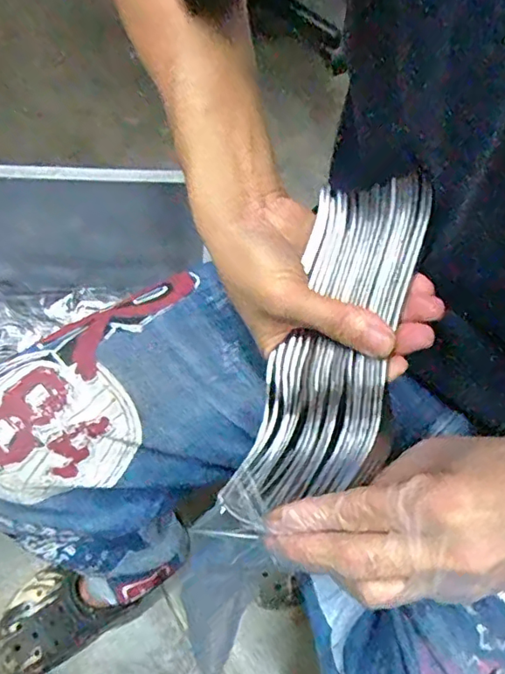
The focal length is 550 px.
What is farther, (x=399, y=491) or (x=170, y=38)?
(x=170, y=38)

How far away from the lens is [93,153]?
1.277 meters

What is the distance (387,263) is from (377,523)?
149 mm

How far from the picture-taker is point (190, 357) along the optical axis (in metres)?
0.399

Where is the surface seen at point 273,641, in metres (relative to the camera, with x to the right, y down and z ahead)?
(0.031, 0.442, 0.776)

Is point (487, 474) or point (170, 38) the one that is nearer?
point (487, 474)

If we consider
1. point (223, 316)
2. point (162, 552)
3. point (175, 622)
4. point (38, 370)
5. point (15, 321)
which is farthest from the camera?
point (15, 321)

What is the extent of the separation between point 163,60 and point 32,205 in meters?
0.615

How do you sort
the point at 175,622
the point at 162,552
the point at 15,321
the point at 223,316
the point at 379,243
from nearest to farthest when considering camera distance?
the point at 379,243
the point at 223,316
the point at 162,552
the point at 175,622
the point at 15,321

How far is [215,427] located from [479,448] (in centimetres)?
19.8

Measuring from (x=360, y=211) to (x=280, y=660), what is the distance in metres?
0.690

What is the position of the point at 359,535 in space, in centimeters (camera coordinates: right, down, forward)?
(5.0, 9.2, 25.1)

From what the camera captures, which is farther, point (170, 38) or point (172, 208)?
point (172, 208)

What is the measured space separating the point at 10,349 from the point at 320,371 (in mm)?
676

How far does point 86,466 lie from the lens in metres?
0.368

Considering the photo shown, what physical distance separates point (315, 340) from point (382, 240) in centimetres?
7.1

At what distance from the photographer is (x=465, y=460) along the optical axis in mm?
254

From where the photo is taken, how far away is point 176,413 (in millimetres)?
393

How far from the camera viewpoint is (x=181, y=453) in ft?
1.301

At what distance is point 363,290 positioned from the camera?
32.2cm

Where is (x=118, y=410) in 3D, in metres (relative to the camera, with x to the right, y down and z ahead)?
(-0.092, 0.050, 0.373)

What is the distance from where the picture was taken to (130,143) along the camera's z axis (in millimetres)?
1289

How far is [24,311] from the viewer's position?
881 mm
